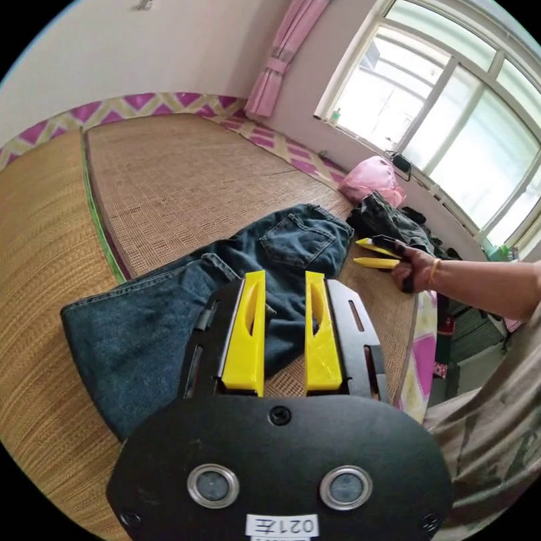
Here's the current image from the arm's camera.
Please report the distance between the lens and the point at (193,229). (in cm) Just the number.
52.5

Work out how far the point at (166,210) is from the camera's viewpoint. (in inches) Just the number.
21.1

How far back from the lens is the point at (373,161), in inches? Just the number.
38.8

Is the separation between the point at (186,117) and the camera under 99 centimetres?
nope

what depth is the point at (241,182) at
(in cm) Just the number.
78.3

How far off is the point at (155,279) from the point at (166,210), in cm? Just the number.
27.2

